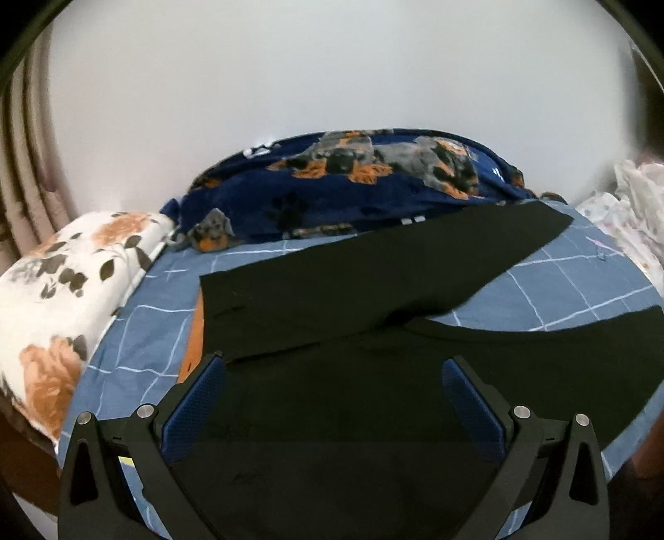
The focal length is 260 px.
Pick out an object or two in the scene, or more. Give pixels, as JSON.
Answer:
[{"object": "floral pillow", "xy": [62, 299]}]

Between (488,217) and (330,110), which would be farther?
(330,110)

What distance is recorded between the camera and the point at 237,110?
47.5 cm

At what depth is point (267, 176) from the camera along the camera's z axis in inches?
17.87

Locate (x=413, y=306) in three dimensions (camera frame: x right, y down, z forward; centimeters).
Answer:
(9.0, 2.9, 27.6)

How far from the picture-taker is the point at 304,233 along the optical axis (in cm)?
45.7

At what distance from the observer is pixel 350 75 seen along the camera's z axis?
1.457 ft

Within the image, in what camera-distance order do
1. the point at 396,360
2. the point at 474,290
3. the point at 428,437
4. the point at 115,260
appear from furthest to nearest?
1. the point at 115,260
2. the point at 474,290
3. the point at 396,360
4. the point at 428,437

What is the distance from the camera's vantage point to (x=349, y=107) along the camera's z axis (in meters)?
0.49

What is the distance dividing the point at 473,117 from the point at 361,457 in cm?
74.2

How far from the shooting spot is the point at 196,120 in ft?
1.54

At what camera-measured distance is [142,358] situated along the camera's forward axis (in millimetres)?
269

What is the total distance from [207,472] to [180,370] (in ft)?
0.47

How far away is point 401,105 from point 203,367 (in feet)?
2.10

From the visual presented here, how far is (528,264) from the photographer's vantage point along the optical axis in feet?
1.10

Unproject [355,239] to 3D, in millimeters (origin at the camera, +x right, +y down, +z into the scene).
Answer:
(37, -69, 422)

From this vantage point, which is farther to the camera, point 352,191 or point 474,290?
point 352,191

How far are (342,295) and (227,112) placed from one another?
51.8cm
